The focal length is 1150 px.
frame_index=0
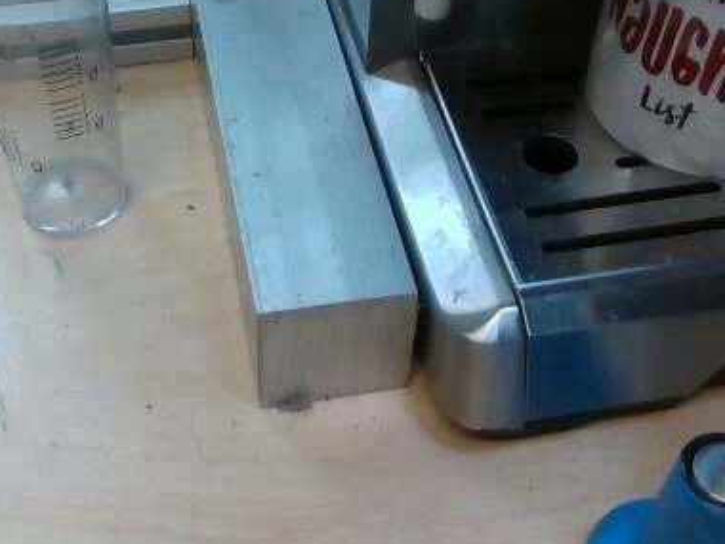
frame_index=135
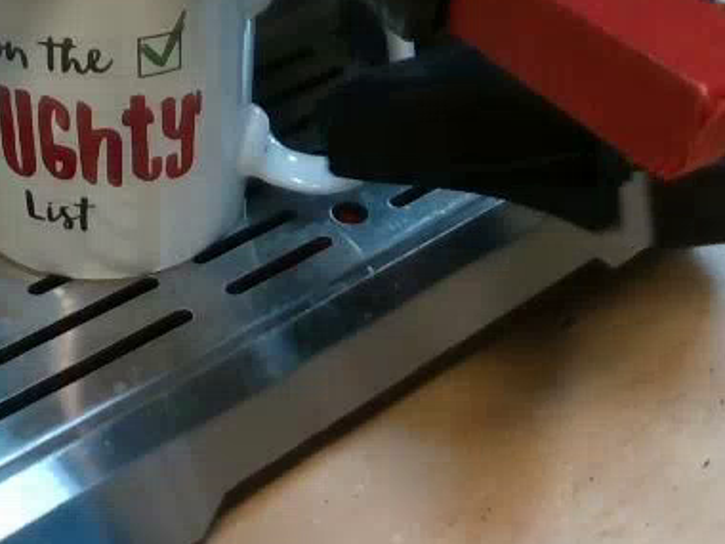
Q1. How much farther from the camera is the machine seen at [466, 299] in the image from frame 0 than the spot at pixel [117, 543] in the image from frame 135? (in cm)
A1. 7.2 cm.

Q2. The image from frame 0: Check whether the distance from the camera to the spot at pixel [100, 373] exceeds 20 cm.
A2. Yes.

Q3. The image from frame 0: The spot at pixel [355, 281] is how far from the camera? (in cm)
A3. 35.8 cm.

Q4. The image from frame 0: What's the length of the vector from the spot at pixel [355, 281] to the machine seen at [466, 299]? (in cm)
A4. 3.4 cm.

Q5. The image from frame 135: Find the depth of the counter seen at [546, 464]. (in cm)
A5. 34.9 cm.

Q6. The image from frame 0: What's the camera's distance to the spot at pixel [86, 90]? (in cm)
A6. 38.1 cm.

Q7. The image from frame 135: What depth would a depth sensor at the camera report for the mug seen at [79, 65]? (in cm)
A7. 26.1 cm.

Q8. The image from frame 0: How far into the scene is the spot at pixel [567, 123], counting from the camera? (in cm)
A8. 39.8 cm.

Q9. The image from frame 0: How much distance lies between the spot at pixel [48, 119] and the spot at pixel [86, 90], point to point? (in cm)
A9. 1.6 cm.

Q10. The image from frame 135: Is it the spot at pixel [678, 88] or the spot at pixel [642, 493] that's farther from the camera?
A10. The spot at pixel [642, 493].

